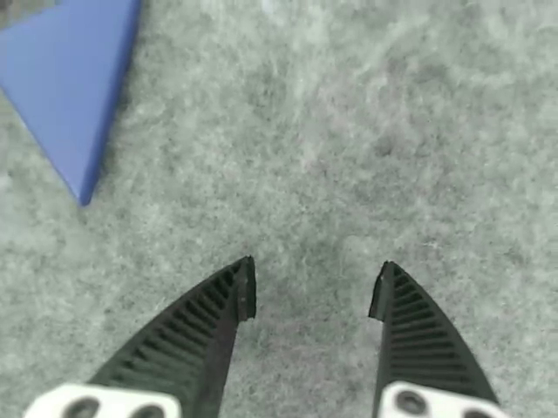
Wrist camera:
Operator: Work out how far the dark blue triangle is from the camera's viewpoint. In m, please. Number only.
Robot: 0.106
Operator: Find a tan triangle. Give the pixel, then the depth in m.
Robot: no tan triangle visible
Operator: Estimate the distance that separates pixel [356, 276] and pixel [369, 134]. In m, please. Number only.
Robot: 0.048
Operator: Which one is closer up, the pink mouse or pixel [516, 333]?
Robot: no pink mouse visible
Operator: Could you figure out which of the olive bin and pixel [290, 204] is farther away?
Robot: not in view
